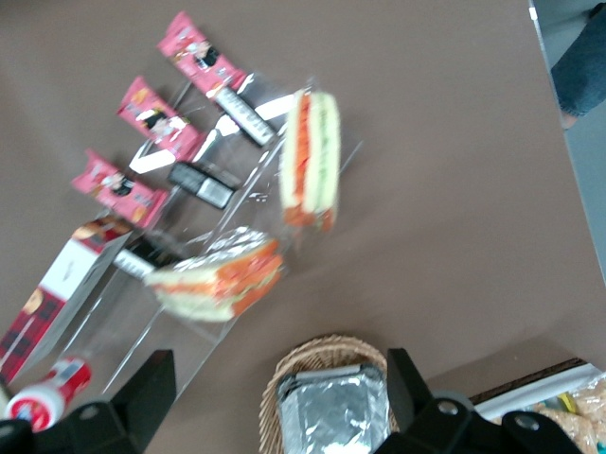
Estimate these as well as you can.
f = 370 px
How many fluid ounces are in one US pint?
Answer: 16 fluid ounces
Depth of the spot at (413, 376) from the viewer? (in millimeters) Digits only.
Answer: 114
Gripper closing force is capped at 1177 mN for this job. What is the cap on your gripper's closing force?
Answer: Your gripper's closing force is capped at 1177 mN.
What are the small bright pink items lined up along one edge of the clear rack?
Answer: Wrapped snack packets
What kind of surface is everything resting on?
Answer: A plain brown tabletop
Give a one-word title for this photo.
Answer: Snacks
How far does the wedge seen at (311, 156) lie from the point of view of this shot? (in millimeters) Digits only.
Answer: 334
